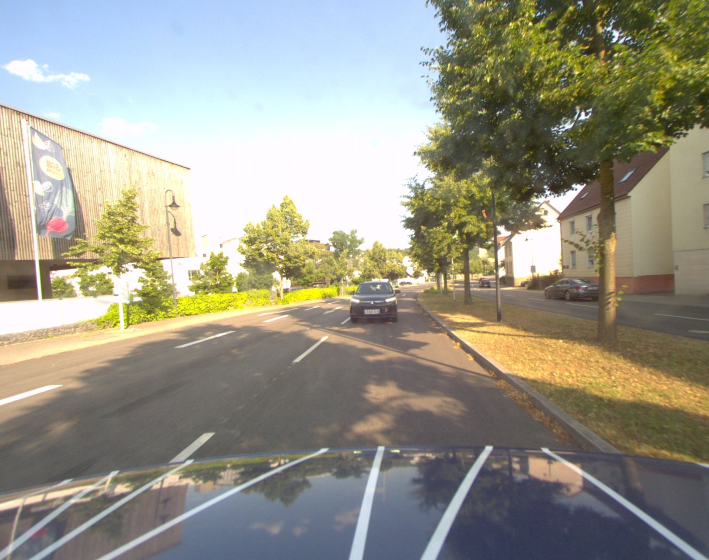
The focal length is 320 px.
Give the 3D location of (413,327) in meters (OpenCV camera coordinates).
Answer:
(2.19, 1.74, 11.36)

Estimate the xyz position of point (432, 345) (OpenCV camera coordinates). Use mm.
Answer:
(2063, 1699, 8022)

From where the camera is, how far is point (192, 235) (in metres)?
20.4

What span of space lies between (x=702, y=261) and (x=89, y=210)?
1195 inches

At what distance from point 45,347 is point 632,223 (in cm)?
3036

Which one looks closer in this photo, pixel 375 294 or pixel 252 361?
pixel 252 361

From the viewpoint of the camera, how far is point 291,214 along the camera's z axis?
26.2 metres

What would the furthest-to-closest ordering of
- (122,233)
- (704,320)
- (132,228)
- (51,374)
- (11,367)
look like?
(132,228)
(122,233)
(704,320)
(11,367)
(51,374)

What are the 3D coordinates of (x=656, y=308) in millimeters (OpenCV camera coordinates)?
(14459, 1341, 13922)

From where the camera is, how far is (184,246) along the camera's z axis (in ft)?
65.2

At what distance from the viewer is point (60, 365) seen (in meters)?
8.06

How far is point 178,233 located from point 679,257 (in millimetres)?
28835

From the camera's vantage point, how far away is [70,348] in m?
10.3

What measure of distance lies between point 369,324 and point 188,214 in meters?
14.4

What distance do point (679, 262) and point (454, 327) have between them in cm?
1669

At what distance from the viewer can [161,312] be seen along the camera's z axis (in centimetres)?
1690

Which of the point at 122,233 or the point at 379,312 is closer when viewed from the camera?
the point at 379,312

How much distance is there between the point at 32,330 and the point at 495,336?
1735 centimetres

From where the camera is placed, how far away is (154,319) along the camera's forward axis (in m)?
16.4

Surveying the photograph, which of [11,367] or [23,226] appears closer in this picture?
[11,367]

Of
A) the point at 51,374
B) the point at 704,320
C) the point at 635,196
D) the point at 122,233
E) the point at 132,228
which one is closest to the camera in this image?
the point at 51,374

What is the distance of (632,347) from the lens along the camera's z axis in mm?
5755

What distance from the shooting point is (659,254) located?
1957 centimetres
